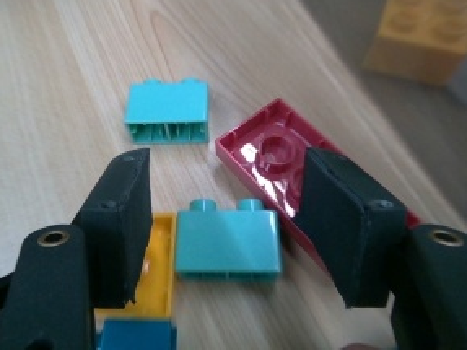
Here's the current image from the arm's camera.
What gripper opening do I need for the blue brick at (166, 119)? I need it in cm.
Approx. 3.1 cm
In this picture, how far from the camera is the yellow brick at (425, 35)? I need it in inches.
Approx. 5.2 in
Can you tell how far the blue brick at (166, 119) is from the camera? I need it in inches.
Approx. 5.2 in
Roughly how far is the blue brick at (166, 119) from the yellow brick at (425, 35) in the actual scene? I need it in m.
Approx. 0.103 m
